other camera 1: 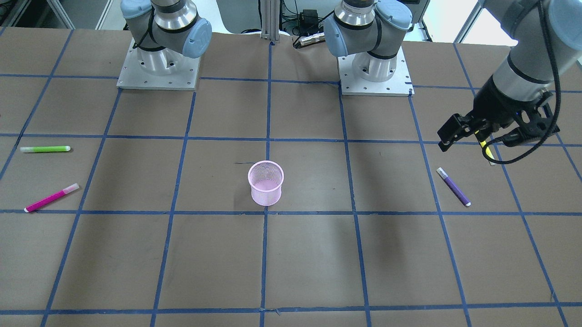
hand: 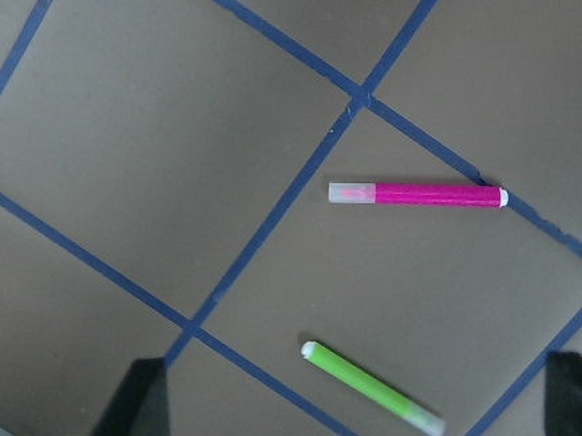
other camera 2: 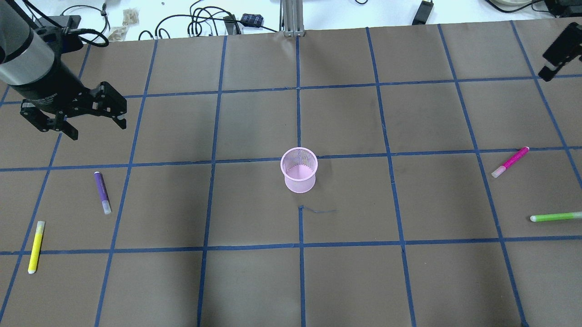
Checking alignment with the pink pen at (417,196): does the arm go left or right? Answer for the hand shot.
Right.
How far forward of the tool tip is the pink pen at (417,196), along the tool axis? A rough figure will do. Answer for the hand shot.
30 centimeters ahead.
